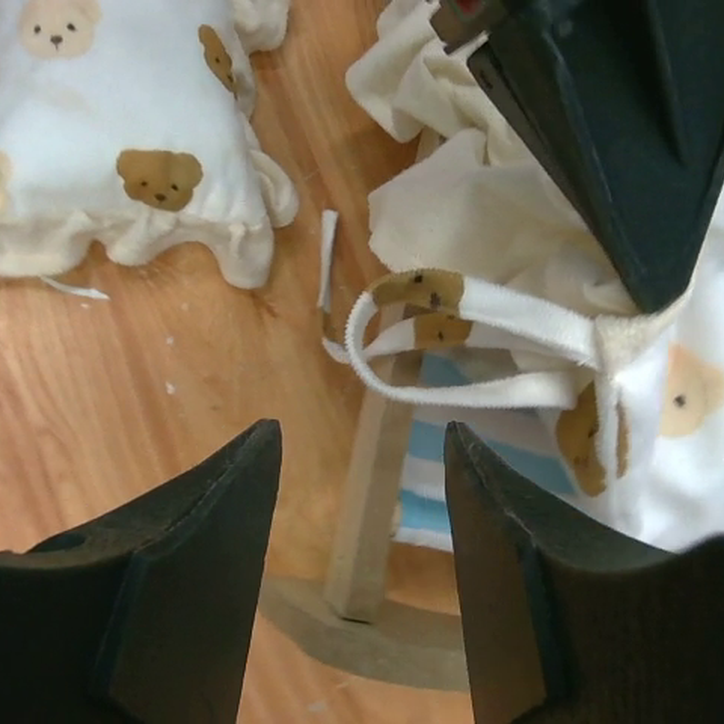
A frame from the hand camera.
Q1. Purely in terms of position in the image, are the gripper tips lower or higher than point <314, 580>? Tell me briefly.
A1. In the image, the gripper tips appear higher than point <314, 580>.

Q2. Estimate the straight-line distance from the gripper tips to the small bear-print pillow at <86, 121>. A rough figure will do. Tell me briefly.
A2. 0.22m in a straight line.

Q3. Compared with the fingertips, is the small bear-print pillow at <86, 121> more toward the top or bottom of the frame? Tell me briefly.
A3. The small bear-print pillow at <86, 121> is nearer the top of the frame than the fingertips.

